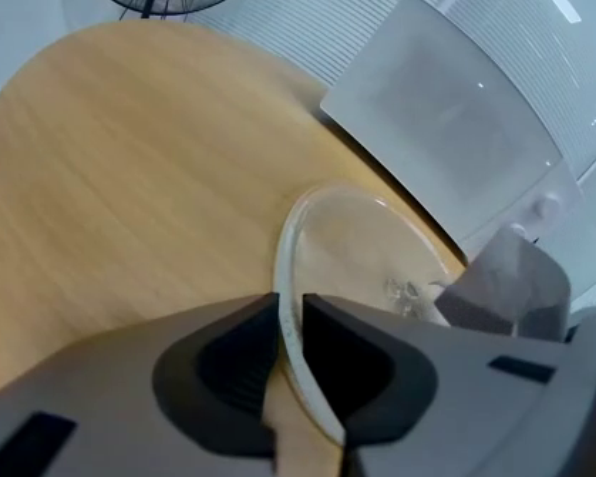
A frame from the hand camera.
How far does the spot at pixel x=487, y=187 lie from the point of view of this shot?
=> 287 millimetres
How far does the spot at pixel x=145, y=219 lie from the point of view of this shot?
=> 99 millimetres
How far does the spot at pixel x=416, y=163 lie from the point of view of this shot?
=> 319 millimetres
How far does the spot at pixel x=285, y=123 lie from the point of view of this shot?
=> 262 millimetres
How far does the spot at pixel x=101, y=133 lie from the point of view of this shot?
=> 99 millimetres
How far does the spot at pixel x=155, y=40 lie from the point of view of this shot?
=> 193 millimetres
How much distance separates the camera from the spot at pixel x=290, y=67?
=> 503 millimetres
